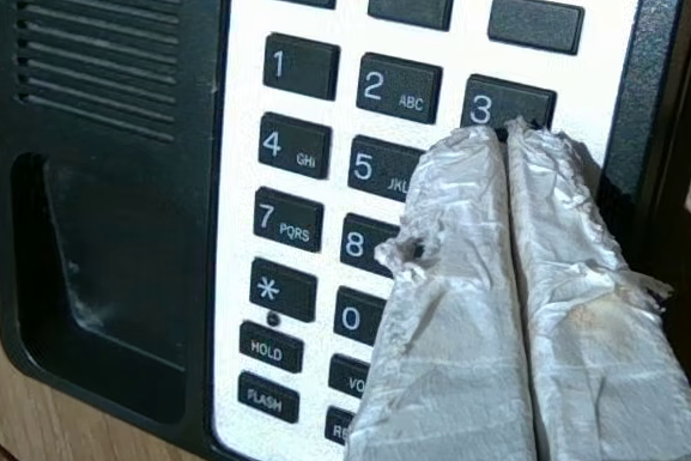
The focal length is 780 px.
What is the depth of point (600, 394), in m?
0.080
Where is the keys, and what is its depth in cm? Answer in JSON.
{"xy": [383, 88], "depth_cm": 13.8}
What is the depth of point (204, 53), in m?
0.152
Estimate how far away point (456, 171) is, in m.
0.111
